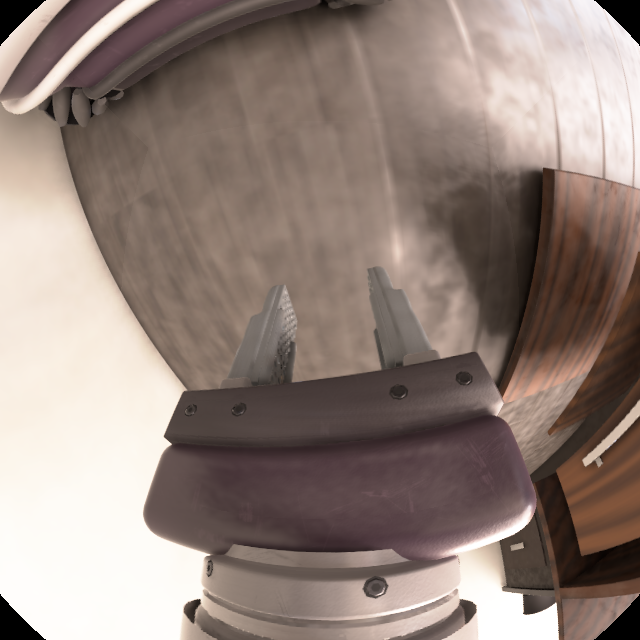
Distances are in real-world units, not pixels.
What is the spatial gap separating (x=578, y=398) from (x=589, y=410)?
0.132 meters

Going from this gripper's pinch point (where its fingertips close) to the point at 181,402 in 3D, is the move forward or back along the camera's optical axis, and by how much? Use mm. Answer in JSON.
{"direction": "back", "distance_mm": 81}

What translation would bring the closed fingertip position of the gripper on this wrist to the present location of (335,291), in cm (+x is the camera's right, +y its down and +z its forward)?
(1.5, -2.4, 19.1)

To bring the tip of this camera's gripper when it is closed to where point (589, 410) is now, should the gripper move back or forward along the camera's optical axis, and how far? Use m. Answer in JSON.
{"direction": "forward", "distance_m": 0.112}

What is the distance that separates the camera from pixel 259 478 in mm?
47

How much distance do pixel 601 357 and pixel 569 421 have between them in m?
0.177

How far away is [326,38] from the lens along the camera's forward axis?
0.152 metres

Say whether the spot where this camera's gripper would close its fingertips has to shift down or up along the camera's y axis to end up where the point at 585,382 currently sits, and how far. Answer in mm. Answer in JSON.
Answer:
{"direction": "down", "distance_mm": 107}

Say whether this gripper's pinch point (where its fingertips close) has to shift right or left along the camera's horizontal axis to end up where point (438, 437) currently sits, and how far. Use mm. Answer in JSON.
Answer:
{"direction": "right", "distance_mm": 19}

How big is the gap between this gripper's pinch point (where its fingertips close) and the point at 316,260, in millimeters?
176

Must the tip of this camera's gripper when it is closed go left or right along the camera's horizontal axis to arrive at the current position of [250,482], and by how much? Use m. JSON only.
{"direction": "left", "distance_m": 0.021}

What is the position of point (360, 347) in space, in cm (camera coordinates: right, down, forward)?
(6.5, 4.4, 40.1)

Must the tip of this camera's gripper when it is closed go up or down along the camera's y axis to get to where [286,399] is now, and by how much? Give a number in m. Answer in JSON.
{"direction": "down", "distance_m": 0.036}

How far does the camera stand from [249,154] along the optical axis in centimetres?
23.9

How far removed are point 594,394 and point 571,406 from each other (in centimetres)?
6.0

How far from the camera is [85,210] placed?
0.259 meters

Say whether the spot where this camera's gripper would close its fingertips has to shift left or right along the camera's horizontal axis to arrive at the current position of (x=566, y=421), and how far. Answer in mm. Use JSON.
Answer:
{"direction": "right", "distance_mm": 433}

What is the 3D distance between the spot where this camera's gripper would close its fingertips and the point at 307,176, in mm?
181

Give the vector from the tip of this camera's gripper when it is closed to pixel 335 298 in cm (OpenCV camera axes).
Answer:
(1.5, -1.5, 19.7)

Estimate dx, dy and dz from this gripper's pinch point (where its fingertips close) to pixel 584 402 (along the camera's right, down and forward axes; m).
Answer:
(0.438, 0.153, 0.089)
